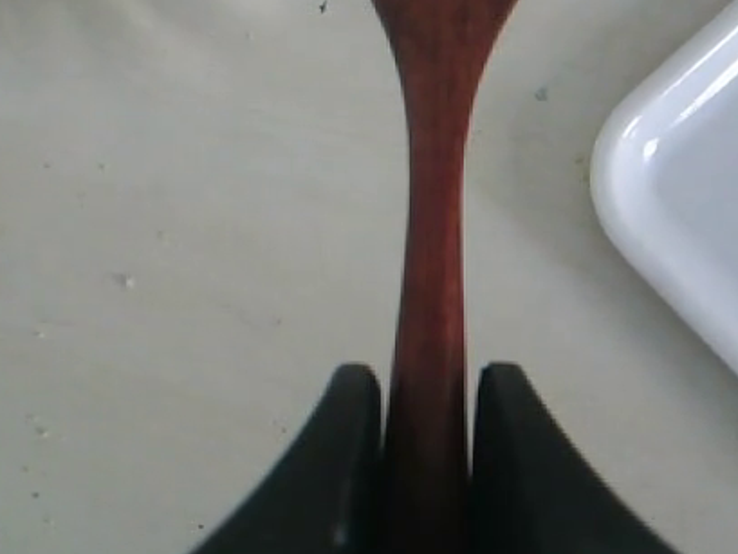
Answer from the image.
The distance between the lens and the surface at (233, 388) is 275 millimeters.
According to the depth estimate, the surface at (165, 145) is 290 millimeters from the camera.
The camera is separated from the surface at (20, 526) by 283 millimeters.
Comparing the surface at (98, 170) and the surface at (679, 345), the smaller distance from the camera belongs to the surface at (679, 345).
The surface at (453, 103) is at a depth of 115 millimeters.
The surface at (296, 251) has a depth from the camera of 276 millimeters.
